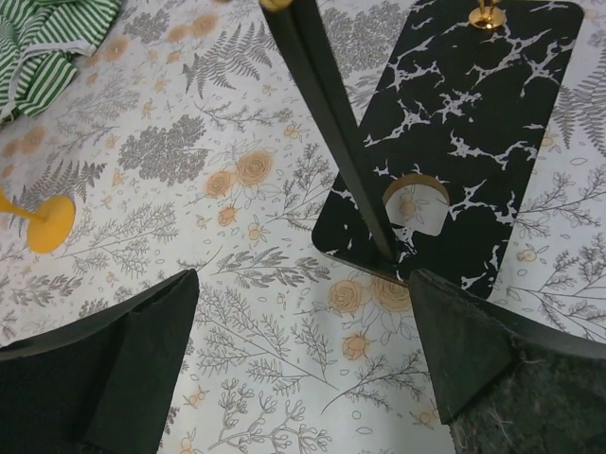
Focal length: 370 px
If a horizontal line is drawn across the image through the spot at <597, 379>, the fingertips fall above it.
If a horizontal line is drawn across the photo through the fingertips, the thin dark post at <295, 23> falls above it.
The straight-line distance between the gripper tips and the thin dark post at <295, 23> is 9.2 centimetres.
